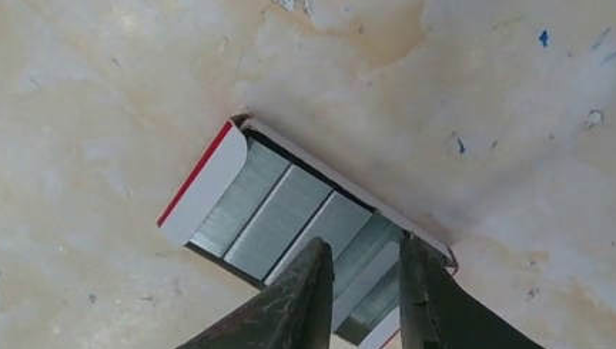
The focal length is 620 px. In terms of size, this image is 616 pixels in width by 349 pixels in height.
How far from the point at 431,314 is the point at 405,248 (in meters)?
0.040

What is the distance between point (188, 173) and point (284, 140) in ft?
0.090

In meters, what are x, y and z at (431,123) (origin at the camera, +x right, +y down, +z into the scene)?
(0.032, -0.013, 0.157)

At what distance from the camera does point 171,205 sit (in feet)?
0.565

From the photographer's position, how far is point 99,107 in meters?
0.167

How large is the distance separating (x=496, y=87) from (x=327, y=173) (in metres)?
0.049

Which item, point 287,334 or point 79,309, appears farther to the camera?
point 79,309

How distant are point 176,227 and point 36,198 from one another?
0.042 metres

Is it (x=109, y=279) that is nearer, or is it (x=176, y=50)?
(x=176, y=50)

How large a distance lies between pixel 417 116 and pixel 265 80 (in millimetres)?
39

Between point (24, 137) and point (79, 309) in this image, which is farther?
point (79, 309)

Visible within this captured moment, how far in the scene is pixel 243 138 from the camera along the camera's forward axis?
0.520 feet

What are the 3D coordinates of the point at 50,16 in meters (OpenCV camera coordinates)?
(-0.062, -0.038, 0.157)

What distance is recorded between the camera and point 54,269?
0.632 ft

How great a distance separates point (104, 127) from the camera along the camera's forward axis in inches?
6.66

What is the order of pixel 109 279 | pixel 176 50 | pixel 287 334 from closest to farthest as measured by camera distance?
pixel 287 334 → pixel 176 50 → pixel 109 279

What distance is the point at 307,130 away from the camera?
16.2 centimetres

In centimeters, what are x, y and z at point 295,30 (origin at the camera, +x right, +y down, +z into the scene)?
(-0.3, -3.5, 15.1)

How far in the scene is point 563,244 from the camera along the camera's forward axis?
0.168 metres

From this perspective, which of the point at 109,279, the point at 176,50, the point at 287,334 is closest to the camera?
the point at 287,334

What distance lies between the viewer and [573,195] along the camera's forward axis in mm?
161

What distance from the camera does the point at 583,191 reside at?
0.526 ft

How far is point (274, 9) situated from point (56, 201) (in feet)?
0.276
